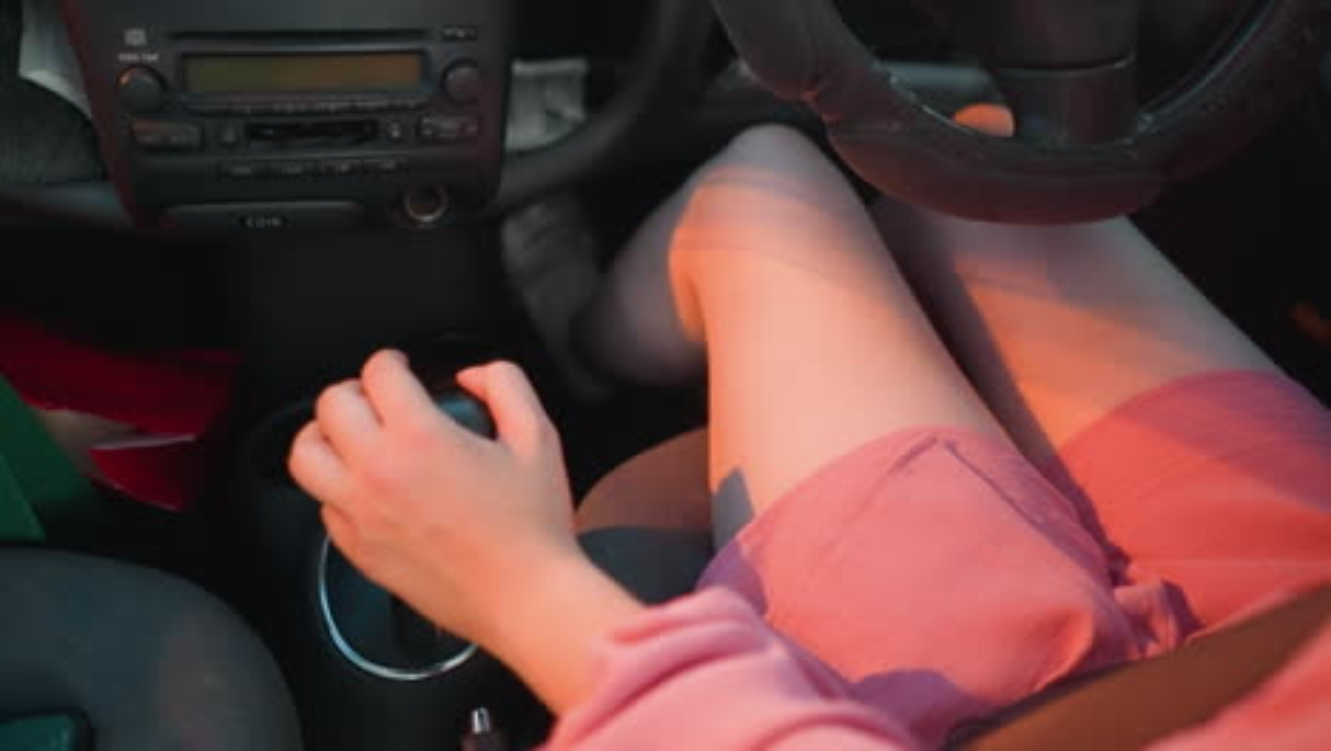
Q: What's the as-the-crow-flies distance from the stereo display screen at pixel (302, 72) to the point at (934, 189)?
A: 14.9 inches
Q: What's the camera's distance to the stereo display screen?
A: 48.4 inches
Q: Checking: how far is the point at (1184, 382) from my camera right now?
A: 46.8 inches
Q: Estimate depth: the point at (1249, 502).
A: 43.8 inches
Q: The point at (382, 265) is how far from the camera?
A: 56.2 inches
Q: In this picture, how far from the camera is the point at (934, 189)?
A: 44.3 inches
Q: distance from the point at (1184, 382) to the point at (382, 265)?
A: 21.5 inches
